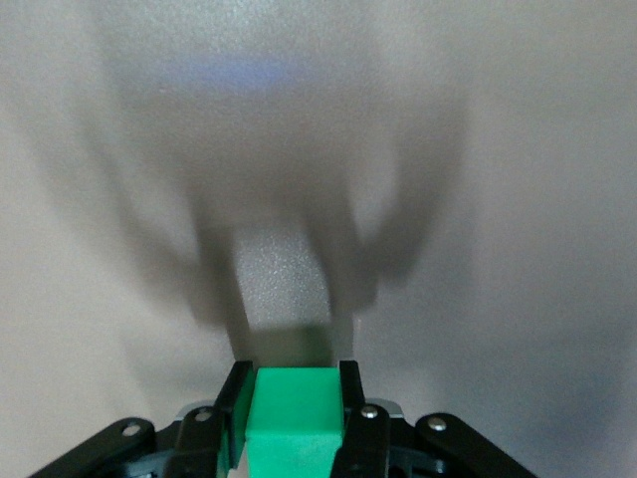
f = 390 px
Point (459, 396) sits 19 centimetres from the camera.
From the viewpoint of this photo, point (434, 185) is 14 centimetres away.
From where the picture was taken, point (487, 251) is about 16 centimetres away.
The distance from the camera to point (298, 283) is 15 centimetres.
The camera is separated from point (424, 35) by 12 centimetres.
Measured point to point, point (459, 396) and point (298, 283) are 11 centimetres apart.
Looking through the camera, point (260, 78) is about 12 centimetres away.
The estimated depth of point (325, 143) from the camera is 13 centimetres.
